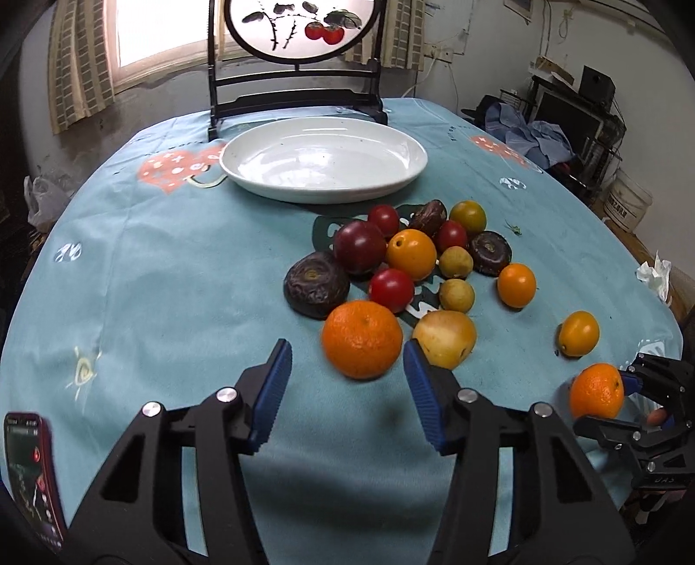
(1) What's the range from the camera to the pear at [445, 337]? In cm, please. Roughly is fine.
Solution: About 14 centimetres from the camera.
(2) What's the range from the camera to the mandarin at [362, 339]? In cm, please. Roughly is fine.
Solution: About 13 centimetres from the camera.
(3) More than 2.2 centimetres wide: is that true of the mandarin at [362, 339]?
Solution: Yes
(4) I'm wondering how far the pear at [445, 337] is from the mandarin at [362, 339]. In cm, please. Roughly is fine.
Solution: Approximately 5 centimetres.
